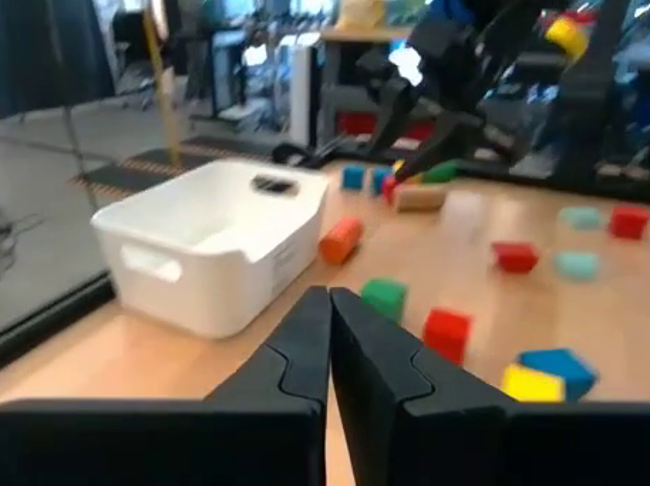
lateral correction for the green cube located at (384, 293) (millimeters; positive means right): 68
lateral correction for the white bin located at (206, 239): left
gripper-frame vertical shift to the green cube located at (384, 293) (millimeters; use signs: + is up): -113
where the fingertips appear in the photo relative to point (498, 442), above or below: above
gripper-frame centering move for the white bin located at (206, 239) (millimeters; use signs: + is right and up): -97, -122
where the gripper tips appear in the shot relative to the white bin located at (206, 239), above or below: below
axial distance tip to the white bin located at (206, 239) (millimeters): 376
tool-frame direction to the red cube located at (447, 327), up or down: down
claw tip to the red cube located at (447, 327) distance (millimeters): 243
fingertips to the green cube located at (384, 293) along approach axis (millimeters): 232
